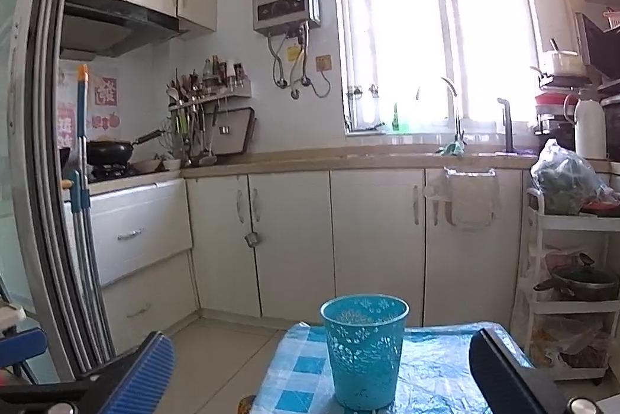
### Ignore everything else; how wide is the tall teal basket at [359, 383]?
The tall teal basket at [359, 383]: about 10.9 centimeters.

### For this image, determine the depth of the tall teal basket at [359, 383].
50.6 centimeters, roughly.

